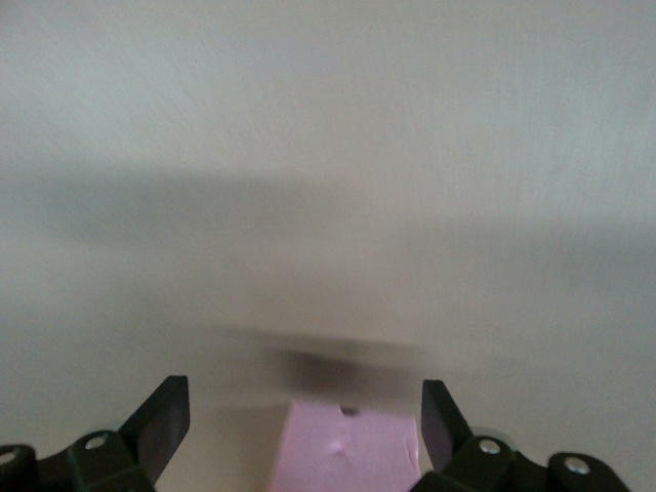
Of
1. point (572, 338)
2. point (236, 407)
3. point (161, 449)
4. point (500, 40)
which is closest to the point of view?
point (161, 449)

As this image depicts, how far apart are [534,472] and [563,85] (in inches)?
5.62

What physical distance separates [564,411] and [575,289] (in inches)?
2.37

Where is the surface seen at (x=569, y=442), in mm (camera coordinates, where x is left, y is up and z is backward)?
(-115, -92, -189)

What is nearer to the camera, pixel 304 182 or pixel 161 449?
pixel 161 449

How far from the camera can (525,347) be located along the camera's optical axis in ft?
0.598

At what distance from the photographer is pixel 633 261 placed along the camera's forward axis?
0.171 metres

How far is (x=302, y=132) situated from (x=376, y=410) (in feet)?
0.446

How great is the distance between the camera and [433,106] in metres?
0.164

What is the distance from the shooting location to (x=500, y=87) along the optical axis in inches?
6.34

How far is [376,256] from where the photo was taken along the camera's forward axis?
17.9 cm

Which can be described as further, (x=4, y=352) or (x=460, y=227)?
(x=4, y=352)

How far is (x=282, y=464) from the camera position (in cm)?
15.5

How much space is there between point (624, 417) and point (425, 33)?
7.69 inches

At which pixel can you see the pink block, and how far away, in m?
[347, 451], 0.166 m

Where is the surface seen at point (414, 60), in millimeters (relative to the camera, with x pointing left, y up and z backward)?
(-34, 78, -162)

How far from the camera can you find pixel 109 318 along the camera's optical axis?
7.71 inches

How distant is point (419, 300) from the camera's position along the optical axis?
18.2cm
